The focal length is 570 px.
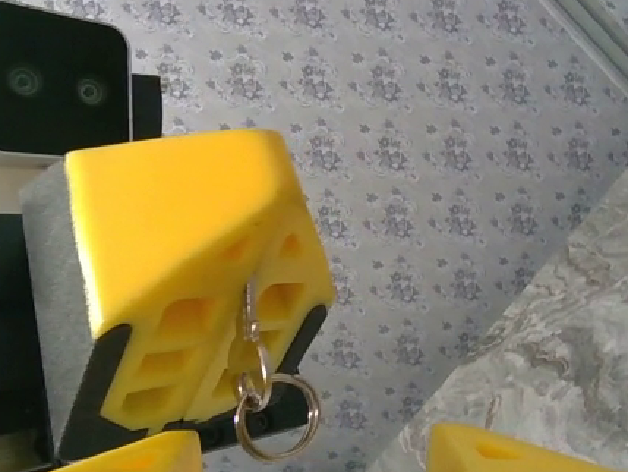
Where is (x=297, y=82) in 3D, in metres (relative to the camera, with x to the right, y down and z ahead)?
(-0.020, -0.189, 0.705)

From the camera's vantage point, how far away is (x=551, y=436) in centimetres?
50.9

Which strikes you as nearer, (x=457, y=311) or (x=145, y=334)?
(x=145, y=334)

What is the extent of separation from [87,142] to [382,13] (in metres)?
0.617

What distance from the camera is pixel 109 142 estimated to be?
0.171 m

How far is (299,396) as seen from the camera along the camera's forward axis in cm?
16.5

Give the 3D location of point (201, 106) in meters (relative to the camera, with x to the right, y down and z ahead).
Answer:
(-0.136, -0.156, 0.685)

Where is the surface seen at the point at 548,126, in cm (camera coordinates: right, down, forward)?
(31.0, -14.5, 75.8)

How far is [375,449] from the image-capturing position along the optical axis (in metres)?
0.773

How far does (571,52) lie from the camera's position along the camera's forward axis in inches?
29.55

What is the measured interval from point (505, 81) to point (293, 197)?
2.372 feet

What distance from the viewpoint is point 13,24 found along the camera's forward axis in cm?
15.6

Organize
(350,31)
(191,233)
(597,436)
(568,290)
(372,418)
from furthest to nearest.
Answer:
(372,418) → (350,31) → (568,290) → (597,436) → (191,233)

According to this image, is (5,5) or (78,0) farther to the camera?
(78,0)

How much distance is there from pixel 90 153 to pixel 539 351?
58.9 cm

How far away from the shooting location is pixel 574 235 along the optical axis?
0.700 metres

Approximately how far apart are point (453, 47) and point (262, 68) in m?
0.244

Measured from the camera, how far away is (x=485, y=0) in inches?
28.60

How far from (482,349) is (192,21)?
52.0 centimetres

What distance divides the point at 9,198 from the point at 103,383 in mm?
90

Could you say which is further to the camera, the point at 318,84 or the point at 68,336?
the point at 318,84

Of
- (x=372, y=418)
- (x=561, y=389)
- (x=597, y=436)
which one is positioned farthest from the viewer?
(x=372, y=418)

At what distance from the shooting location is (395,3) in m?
0.712
